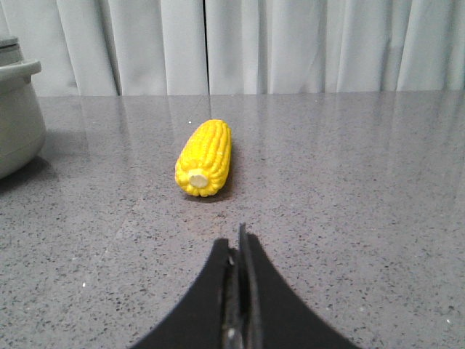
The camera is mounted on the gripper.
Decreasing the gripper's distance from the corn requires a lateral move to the left.
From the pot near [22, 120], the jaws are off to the right as seen in the photo.
